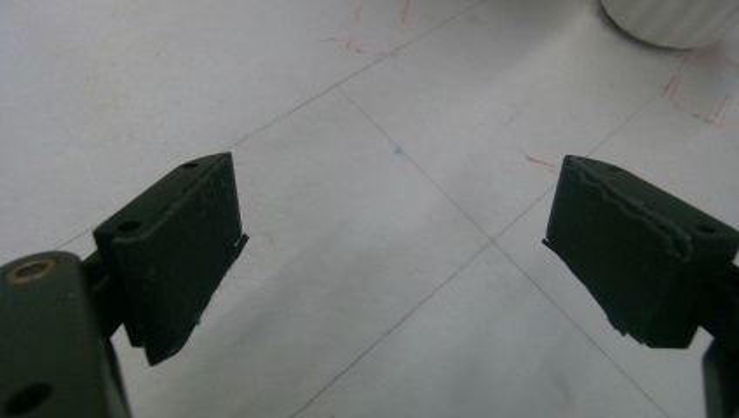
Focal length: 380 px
The range from the camera to the surface at 436,37 is 18.1 centimetres.
Going straight from the surface at 74,220 to the surface at 35,244 covers 1.3 centimetres.
In this image, the depth of the surface at 262,100 is roughly 16.0 centimetres.
